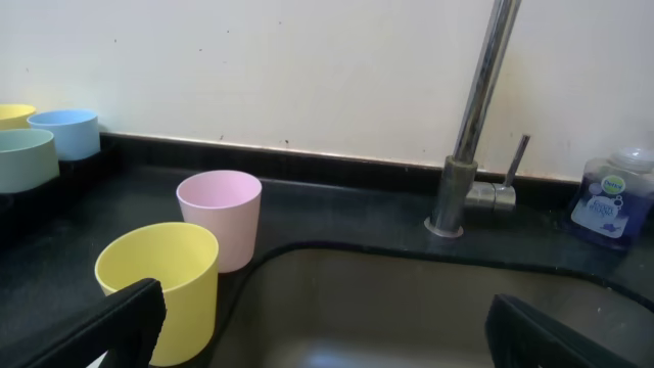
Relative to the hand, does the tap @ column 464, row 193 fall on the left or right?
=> Aligning the TCP with the tap @ column 464, row 193 requires a shift to the right.
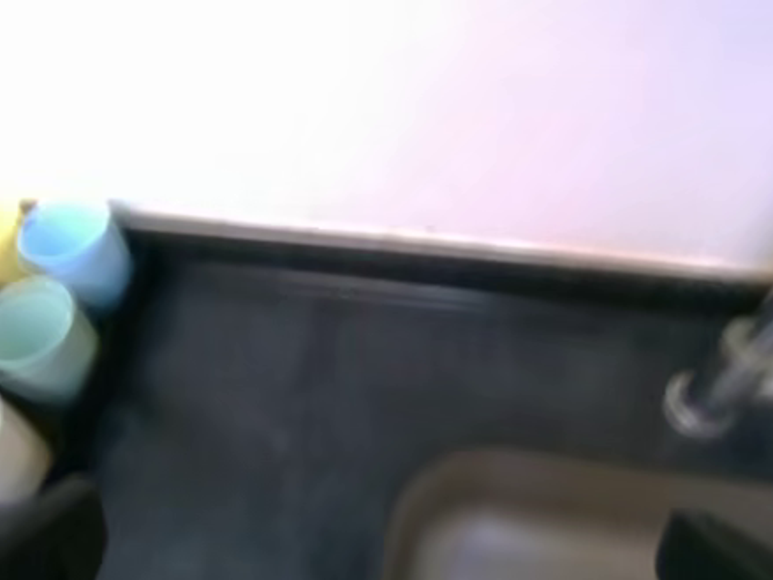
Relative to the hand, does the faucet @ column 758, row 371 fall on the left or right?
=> Aligning the TCP with the faucet @ column 758, row 371 requires a shift to the right.
